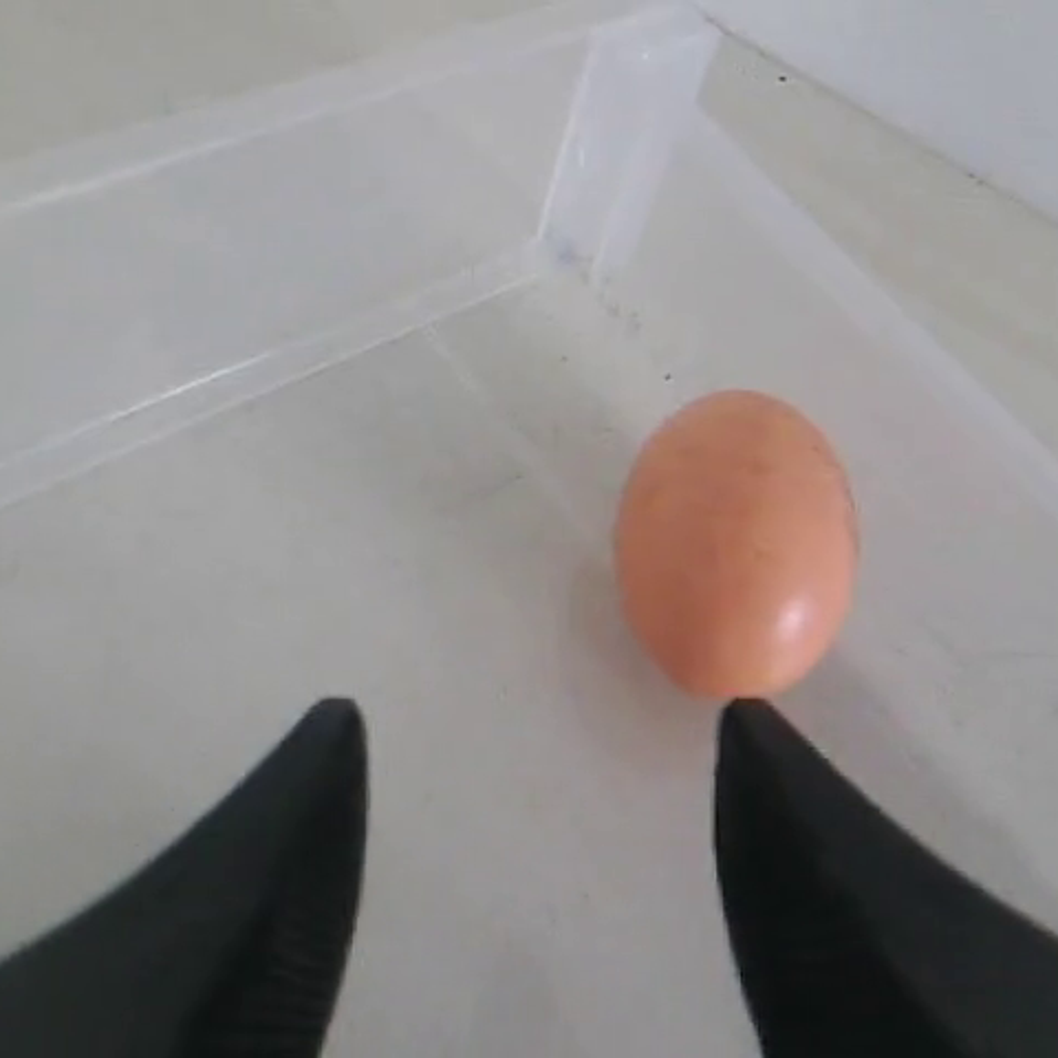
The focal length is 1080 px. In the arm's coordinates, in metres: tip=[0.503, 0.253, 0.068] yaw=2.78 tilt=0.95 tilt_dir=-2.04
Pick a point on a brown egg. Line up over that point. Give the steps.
Brown egg: pixel (735, 523)
Where the gripper would land: (477, 920)
Offset right in the picture: about 0.034 m
Offset up in the picture: about 0.051 m
Picture right, in the arm's axes = (cos(yaw), sin(yaw)) = (cos(2.78), sin(2.78)) = (-0.935, 0.354)
Picture up, in the arm's axes = (-sin(yaw), cos(yaw)) = (-0.354, -0.935)
Move = offset right * picture right + offset up * picture up = 0.034 * (-0.935, 0.354) + 0.051 * (-0.354, -0.935) = (-0.050, -0.036) m
Target = tip + move = (0.503, 0.253) + (-0.050, -0.036) = (0.453, 0.217) m
Length of the move = sqrt((-0.050)^2 + (-0.036)^2) = 0.062 m
Already lined up (within 0.02 m)? 0.062 >= 0.02, so no
